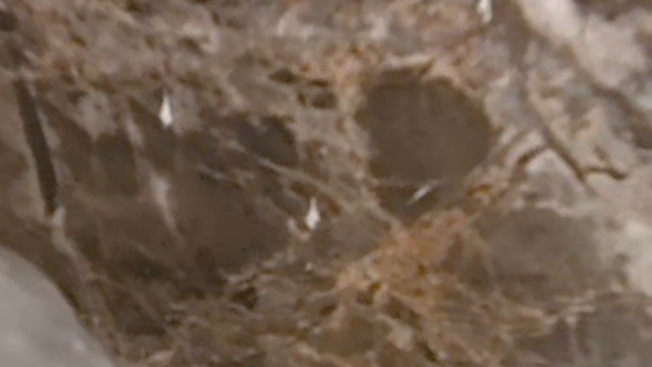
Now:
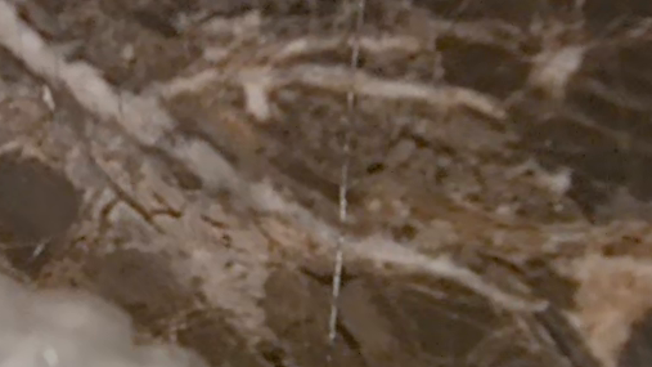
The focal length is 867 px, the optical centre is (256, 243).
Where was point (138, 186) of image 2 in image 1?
[577, 134]
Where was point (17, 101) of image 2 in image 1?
[440, 3]
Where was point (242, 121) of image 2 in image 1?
out of view
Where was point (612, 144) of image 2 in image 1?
out of view
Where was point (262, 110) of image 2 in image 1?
out of view
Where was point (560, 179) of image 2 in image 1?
out of view
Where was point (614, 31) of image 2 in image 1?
out of view
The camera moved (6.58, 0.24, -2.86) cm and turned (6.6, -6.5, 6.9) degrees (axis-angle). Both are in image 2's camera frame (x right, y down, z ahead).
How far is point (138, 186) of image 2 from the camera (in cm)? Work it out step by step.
In image 1: (577, 134)
Lens distortion: small, but non-square pixels can throw off triangulation
Depth by eye ≈ 12.7 cm
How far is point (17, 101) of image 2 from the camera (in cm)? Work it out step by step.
In image 1: (440, 3)
Lens distortion: small, but non-square pixels can throw off triangulation
Depth by eye ≈ 12.9 cm
